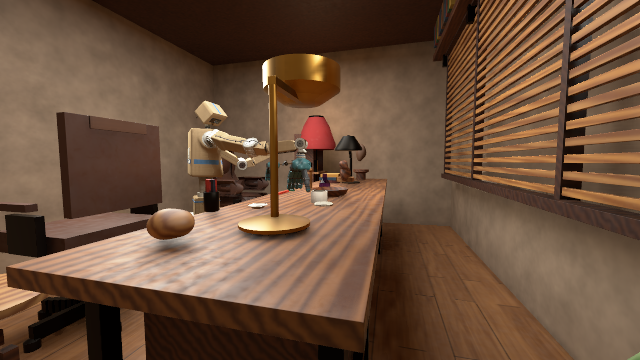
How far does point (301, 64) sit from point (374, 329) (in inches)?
61.09

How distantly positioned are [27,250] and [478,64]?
3418 millimetres

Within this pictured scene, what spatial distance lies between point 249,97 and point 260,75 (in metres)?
0.45

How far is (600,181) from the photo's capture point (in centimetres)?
96.2

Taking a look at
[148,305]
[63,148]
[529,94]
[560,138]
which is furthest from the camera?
[529,94]

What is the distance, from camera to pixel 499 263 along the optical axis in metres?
2.29

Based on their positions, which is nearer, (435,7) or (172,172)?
(435,7)

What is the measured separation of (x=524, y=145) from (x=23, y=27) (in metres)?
4.27

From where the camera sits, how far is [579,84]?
107.8cm

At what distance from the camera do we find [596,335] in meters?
1.22

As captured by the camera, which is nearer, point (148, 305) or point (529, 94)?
point (148, 305)

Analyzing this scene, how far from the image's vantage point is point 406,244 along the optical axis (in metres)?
3.24

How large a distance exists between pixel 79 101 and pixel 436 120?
15.331 ft

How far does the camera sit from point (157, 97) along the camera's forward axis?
3.87m

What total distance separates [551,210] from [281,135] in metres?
4.12

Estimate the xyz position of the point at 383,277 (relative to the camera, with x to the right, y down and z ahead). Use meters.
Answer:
(0.568, 0.872, 2.324)

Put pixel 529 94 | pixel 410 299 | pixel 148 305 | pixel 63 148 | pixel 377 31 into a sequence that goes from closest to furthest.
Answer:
pixel 148 305 < pixel 63 148 < pixel 529 94 < pixel 410 299 < pixel 377 31

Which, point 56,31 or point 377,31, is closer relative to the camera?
point 56,31

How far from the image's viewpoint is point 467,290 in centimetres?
208.6

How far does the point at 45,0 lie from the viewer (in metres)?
2.60

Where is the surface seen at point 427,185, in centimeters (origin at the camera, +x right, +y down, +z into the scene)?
(173.5, 8.9, 419.5)

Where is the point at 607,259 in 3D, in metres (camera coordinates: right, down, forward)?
(1.285, 0.355, 1.162)

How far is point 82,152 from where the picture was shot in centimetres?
139.5
